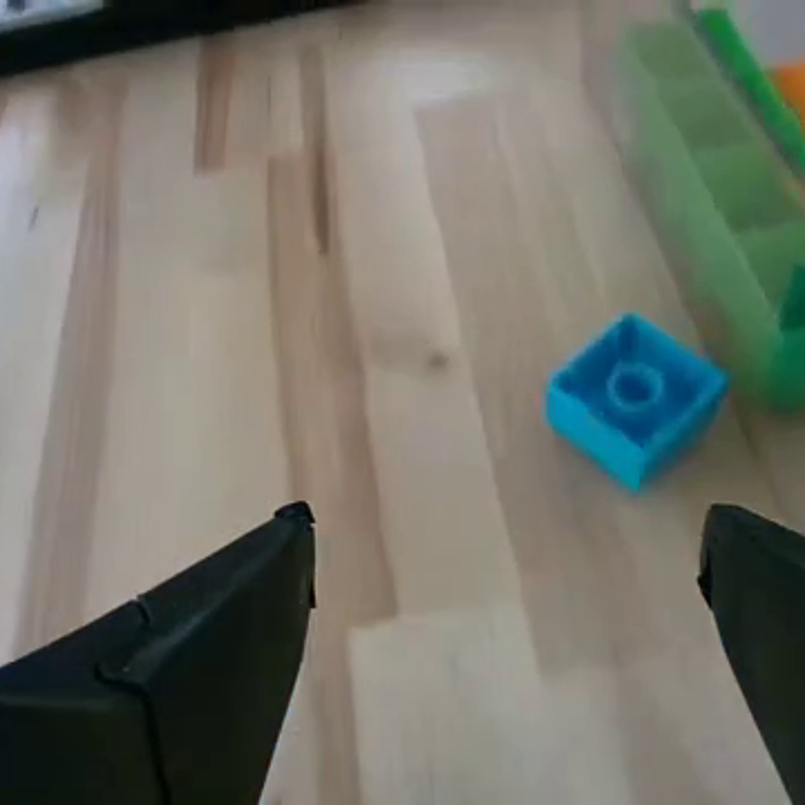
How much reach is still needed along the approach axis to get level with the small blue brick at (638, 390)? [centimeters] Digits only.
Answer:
8
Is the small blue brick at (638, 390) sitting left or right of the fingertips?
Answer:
right
